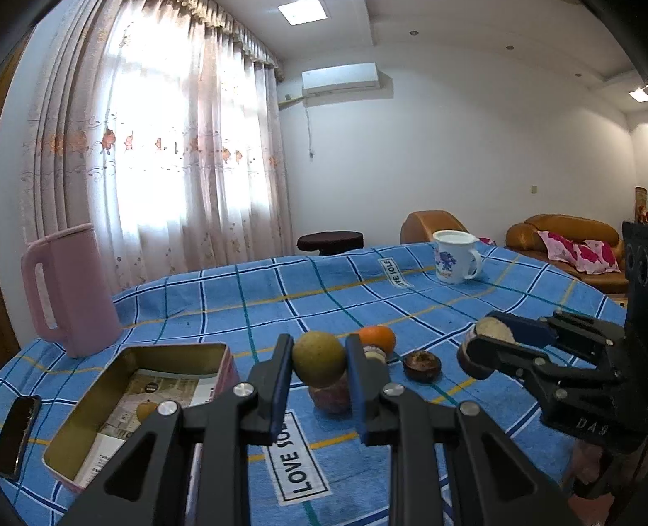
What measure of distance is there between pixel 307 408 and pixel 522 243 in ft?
8.667

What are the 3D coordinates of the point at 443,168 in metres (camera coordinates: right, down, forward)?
(1.240, -1.000, 2.306)

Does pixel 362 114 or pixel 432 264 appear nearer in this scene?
pixel 432 264

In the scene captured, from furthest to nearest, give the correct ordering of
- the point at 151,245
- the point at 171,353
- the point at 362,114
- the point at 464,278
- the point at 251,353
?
the point at 362,114 > the point at 151,245 > the point at 464,278 > the point at 251,353 > the point at 171,353

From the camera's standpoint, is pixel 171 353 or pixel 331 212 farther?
pixel 331 212

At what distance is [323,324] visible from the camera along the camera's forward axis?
1.193 ft

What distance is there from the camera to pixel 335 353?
0.105 metres

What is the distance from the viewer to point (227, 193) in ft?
5.513

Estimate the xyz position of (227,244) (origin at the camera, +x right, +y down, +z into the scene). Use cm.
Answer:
(-65.8, -12.9, 165.1)

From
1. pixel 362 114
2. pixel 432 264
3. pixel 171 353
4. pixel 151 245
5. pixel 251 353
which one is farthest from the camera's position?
pixel 362 114

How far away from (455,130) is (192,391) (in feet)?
9.643

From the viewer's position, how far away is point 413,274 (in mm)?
535

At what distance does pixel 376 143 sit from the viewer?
94.07 inches

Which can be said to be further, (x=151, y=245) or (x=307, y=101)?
(x=307, y=101)

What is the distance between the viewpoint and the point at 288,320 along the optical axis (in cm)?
38.4

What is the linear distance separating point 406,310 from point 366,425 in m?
0.345

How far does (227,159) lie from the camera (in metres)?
1.654

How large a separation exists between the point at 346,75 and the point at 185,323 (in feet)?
8.933

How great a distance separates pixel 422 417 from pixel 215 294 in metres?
0.454

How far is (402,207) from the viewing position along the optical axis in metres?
2.497

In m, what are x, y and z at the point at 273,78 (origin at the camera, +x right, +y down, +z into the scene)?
(-0.527, -2.017, 2.188)

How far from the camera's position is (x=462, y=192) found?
91.42 inches

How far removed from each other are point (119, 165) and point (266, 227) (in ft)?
4.882
